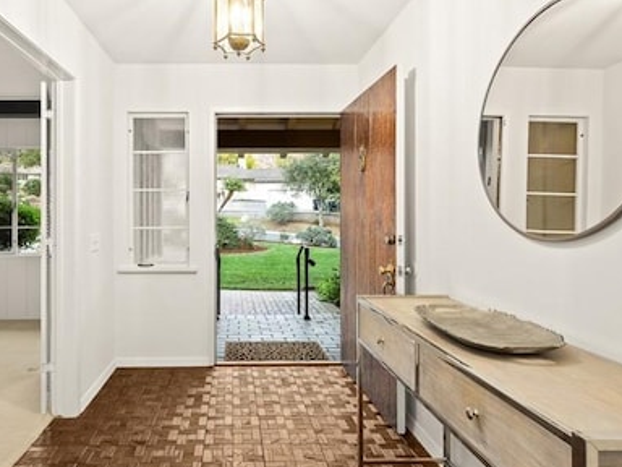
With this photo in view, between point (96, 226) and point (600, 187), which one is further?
point (96, 226)

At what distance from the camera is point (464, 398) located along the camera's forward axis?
1.52 meters

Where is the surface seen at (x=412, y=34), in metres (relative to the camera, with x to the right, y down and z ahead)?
(0.55, -1.11, 3.22)

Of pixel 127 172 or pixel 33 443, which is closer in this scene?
pixel 33 443

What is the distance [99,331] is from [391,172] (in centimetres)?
224

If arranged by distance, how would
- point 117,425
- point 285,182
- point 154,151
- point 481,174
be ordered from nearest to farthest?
point 481,174 < point 117,425 < point 154,151 < point 285,182

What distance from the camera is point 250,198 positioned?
35.7 feet

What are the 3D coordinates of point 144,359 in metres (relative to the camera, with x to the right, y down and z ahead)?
(-1.32, 0.99, 4.28)

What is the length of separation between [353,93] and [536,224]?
2.77 m

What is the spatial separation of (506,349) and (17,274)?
587 centimetres

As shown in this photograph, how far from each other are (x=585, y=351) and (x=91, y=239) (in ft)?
9.50

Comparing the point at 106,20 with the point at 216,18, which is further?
the point at 106,20

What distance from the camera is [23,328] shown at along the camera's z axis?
18.4ft

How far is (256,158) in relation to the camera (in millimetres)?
10908

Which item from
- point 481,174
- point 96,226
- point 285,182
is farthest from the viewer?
point 285,182

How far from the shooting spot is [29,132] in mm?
5962

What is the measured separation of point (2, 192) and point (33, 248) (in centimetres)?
73

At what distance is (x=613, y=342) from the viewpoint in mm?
1635

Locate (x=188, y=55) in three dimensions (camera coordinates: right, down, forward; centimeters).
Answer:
(-92, -132, 409)

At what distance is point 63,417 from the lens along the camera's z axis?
3145 millimetres

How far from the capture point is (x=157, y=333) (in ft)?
14.1

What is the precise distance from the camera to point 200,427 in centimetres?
308

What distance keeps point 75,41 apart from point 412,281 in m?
2.40
